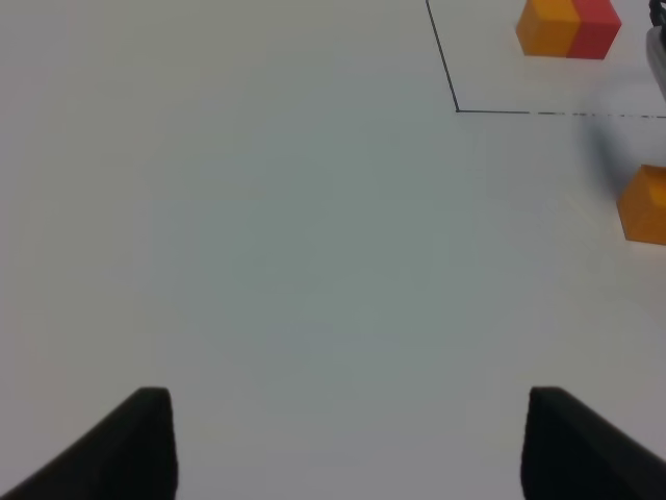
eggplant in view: no
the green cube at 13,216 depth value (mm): green cube not found
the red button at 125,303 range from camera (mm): no red button in this image
the surface at 181,114 distance from the orange cube at 645,205 (mm): 350
